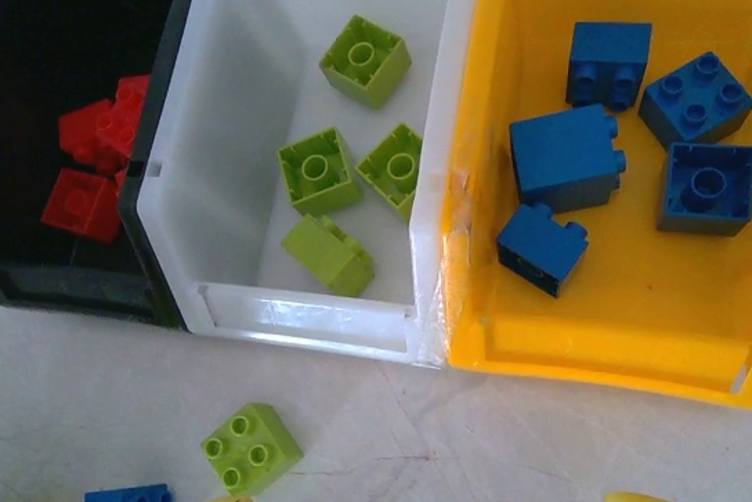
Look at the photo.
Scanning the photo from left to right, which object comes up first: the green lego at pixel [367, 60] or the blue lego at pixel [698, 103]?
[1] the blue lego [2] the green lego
[2]
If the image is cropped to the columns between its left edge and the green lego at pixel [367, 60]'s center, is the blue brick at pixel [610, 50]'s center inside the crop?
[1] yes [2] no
[2]
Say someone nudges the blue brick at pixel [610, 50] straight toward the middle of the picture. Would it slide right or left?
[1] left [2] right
[1]
